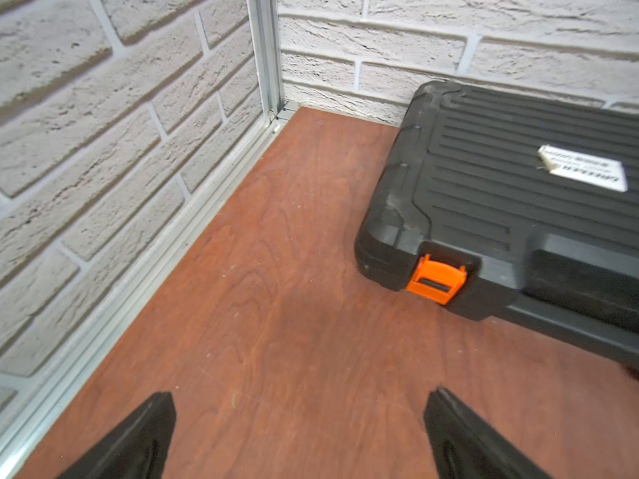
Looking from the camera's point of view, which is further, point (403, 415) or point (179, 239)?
point (179, 239)

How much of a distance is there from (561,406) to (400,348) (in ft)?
0.42

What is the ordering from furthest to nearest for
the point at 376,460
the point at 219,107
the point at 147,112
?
the point at 219,107 > the point at 147,112 > the point at 376,460

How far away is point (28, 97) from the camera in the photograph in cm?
18.9

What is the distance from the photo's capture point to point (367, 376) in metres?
0.23

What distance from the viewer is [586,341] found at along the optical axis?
0.22 m

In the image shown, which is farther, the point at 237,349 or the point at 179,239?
the point at 179,239

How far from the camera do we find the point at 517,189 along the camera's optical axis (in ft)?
0.79

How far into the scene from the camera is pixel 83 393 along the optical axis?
22.3 cm

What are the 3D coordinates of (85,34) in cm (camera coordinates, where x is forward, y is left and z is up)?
(21.0, 19.2, 15.8)

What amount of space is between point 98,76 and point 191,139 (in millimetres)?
124

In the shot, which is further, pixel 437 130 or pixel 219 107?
pixel 219 107

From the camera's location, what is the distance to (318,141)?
1.329ft

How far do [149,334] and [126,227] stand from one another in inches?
4.97

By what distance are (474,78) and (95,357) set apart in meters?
0.55

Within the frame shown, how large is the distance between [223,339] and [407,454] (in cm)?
17.5

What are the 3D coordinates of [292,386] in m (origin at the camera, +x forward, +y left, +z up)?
(0.227, 0.024, -0.118)

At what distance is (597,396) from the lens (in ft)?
0.75

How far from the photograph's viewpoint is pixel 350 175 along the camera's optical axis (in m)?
0.36

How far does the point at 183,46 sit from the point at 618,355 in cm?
49.3

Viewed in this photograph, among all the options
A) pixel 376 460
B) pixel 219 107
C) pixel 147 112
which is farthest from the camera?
pixel 219 107

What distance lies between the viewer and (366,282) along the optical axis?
0.28m

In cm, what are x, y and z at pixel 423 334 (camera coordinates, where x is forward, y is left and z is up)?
(25.2, -9.5, -8.2)
